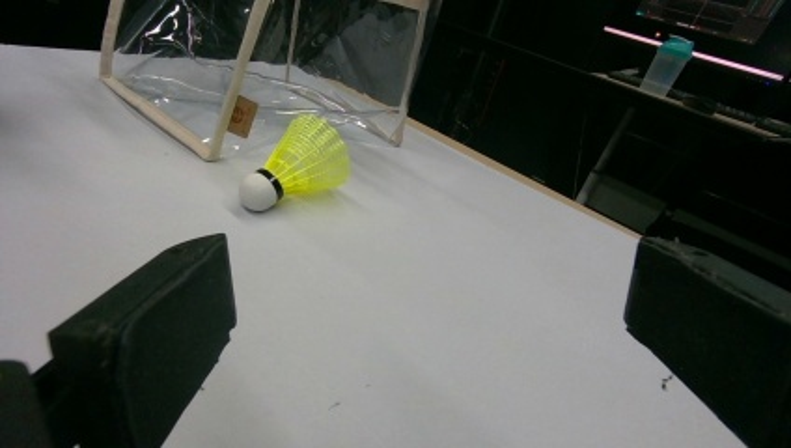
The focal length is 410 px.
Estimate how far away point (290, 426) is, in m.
0.165
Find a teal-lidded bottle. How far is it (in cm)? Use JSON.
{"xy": [670, 62], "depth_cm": 113.1}
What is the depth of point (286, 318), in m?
0.214
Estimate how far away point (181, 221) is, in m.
0.258
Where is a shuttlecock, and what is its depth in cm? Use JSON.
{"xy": [295, 165], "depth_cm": 29.5}
